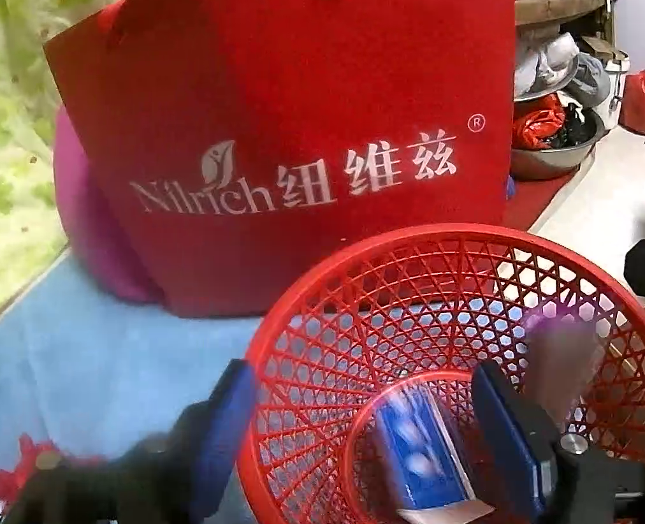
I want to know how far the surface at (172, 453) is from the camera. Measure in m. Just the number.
0.075
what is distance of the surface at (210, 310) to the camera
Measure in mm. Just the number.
405
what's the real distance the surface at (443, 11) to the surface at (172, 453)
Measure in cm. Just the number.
23.4
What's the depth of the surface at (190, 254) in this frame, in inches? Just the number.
13.1
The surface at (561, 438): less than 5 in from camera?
Yes.
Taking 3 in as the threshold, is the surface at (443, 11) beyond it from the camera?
Yes.
